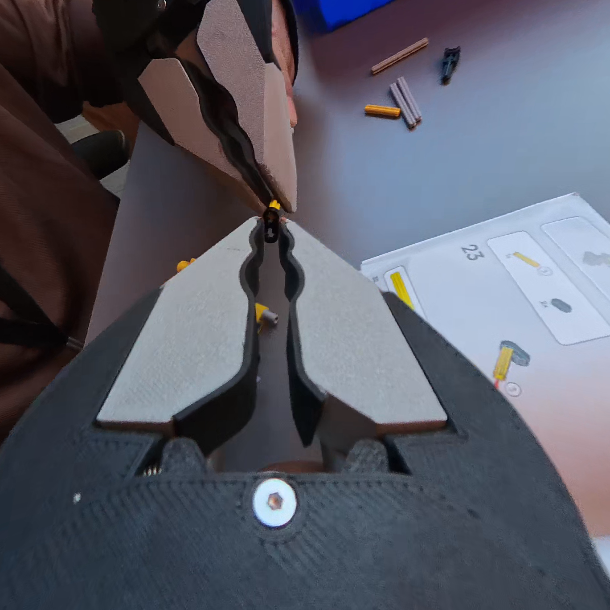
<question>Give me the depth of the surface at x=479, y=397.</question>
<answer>0.075 m</answer>
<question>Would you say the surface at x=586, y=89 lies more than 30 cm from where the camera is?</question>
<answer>no</answer>
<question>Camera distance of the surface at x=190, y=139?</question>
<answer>0.157 m</answer>
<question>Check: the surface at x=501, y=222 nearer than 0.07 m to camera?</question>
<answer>no</answer>
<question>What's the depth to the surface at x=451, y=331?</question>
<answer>0.148 m</answer>
